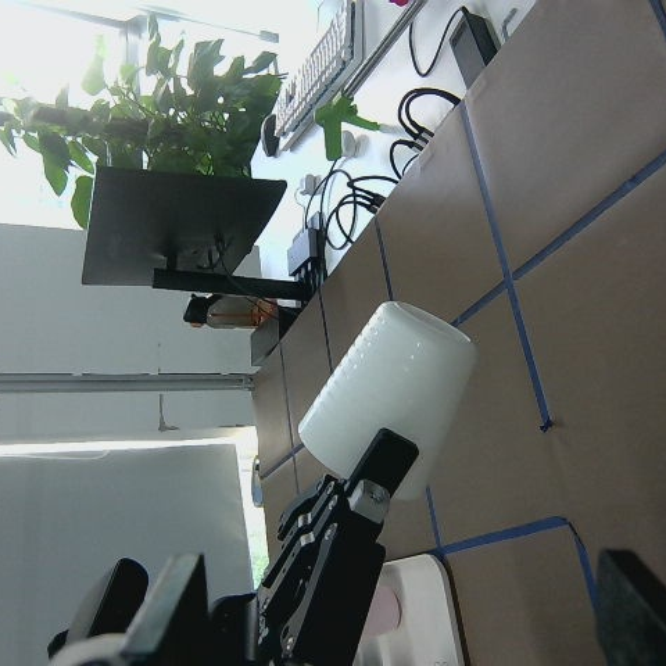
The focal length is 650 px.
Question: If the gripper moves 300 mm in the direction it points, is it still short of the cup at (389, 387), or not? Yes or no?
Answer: No

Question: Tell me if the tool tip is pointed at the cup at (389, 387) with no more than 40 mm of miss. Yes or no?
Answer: Yes

